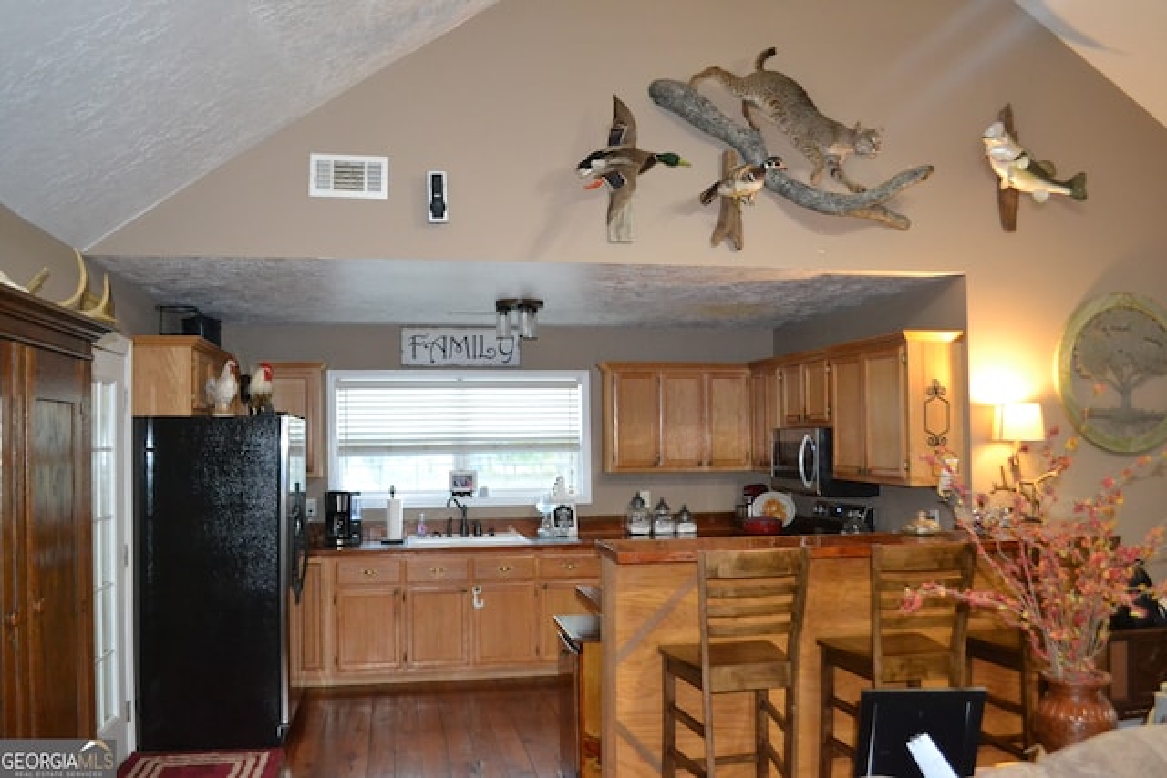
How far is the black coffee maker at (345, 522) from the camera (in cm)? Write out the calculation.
Edge pixels: (341, 490), (343, 547)
Physical size ≈ 37.7 cm
Size in pixels = sqrt((343 - 341)^2 + (547 - 490)^2) = 57 px
Focal length ≈ 1000 px
Depth = focal length * physical size / size in pixels = 1000 * 37.7 / 57 = 661.4 cm
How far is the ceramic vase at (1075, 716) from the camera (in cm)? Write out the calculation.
Edge pixels: (1034, 714), (1117, 714)
Physical size ≈ 16.1 cm
Size in pixels = 1117 - 1034 = 83 px
Depth = focal length * physical size / size in pixels = 1000 * 16.1 / 83 = 194.0 cm
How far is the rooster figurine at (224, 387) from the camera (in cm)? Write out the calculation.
Edge pixels: (225, 360), (229, 413)
Physical size ≈ 27.1 cm
Size in pixels = sqrt((229 - 225)^2 + (413 - 360)^2) = 53 px
Depth = focal length * physical size / size in pixels = 1000 * 27.1 / 53 = 511.3 cm
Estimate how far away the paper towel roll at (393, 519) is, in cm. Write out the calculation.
Edge pixels: (394, 497), (394, 542)
Physical size ≈ 29.5 cm
Size in pixels = 542 - 497 = 45 px
Depth = focal length * physical size / size in pixels = 1000 * 29.5 / 45 = 655.6 cm
